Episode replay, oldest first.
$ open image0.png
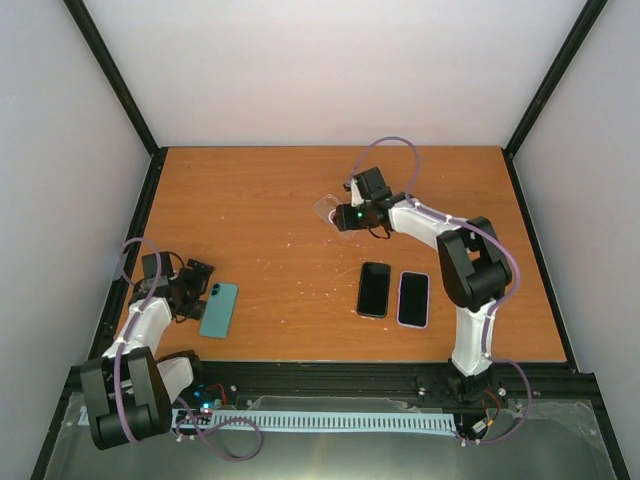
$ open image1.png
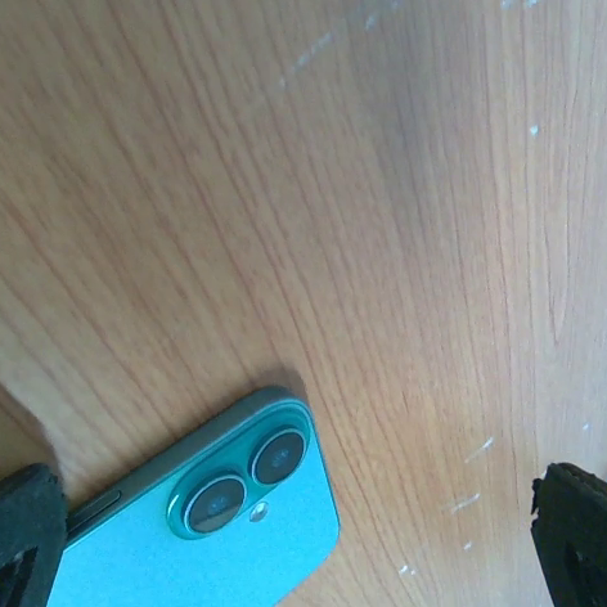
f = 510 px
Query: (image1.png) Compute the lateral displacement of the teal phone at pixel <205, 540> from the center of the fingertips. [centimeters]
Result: 2.1 centimetres left.
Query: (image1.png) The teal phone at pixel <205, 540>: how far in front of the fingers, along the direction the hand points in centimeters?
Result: Approximately 1.2 centimetres.
